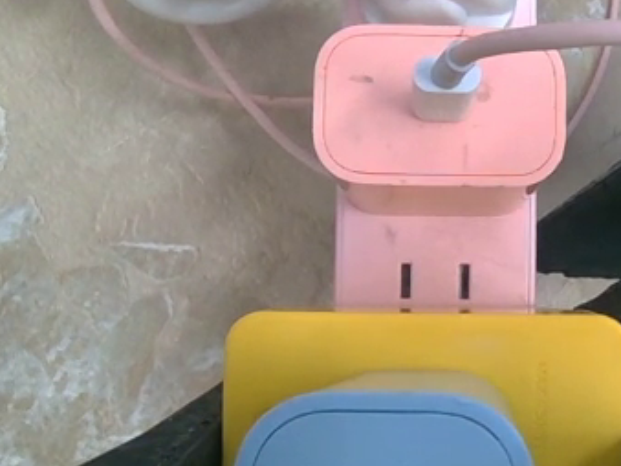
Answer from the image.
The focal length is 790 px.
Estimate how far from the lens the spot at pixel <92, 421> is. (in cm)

23.4

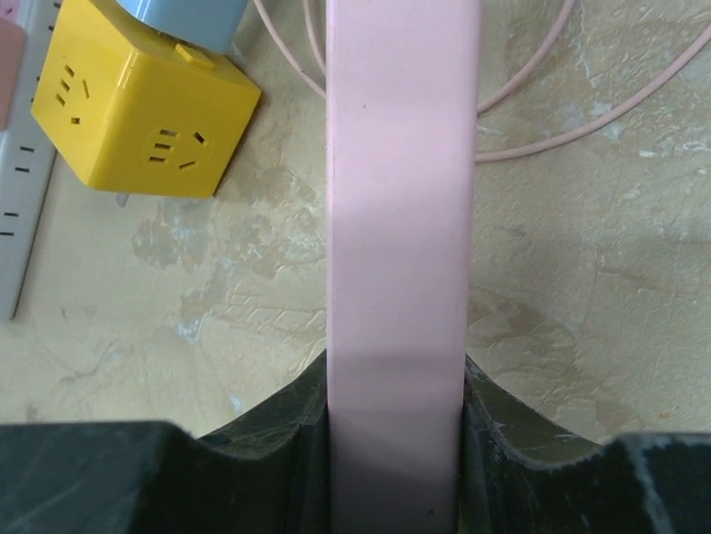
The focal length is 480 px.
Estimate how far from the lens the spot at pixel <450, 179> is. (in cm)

8.6

